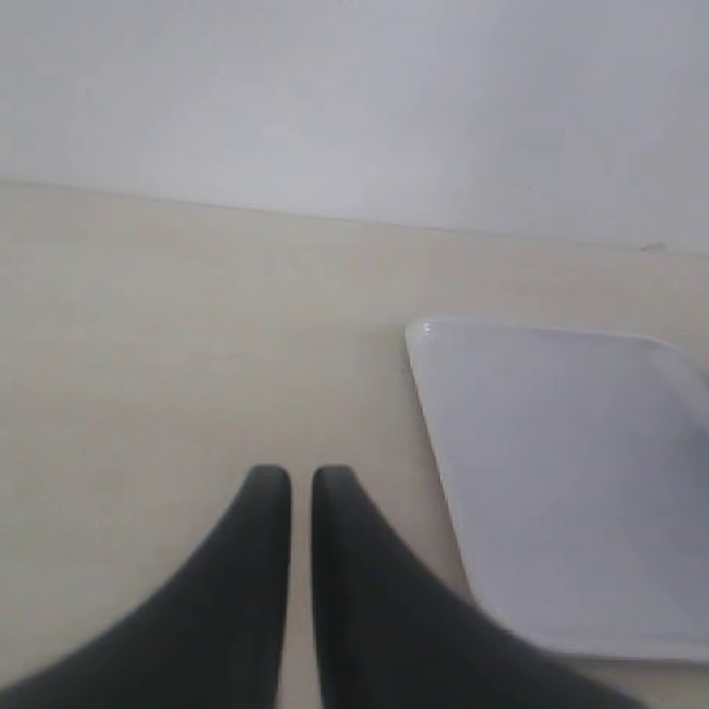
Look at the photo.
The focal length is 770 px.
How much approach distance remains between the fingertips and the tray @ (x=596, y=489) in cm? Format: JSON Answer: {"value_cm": 25.4}
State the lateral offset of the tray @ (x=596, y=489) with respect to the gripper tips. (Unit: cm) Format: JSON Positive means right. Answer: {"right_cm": 14.8}
